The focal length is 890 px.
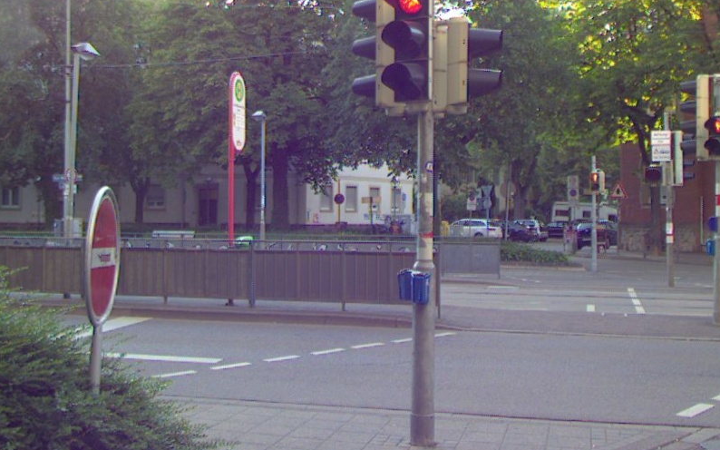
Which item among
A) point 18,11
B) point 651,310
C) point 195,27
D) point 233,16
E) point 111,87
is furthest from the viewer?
point 111,87

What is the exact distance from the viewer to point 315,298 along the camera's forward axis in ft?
45.7

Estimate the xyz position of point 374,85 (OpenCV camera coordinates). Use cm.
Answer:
(9, -93, 620)

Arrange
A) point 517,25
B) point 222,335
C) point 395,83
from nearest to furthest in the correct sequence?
point 395,83
point 222,335
point 517,25

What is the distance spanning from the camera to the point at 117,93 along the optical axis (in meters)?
42.9

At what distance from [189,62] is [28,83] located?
7.76m

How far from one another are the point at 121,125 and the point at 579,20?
808 inches

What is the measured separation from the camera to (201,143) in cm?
3862

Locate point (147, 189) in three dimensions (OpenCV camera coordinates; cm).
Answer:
(-1396, -223, 5766)

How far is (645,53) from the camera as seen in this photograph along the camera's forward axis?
32.8 meters

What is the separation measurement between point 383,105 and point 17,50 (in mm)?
36507

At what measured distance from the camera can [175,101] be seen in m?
35.0

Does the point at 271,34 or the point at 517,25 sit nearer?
the point at 517,25

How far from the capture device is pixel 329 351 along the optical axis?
9.84 metres

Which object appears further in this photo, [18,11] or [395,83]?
[18,11]

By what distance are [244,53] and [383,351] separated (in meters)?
26.4

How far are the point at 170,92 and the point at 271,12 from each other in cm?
527

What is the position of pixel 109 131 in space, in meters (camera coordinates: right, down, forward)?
(-11.65, -4.18, 40.77)

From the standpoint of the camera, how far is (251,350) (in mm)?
9877

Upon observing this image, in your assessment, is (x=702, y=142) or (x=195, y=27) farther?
(x=195, y=27)

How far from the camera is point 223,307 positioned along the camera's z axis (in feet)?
42.2

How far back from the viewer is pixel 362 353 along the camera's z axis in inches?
387

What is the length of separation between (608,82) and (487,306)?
76.2 feet
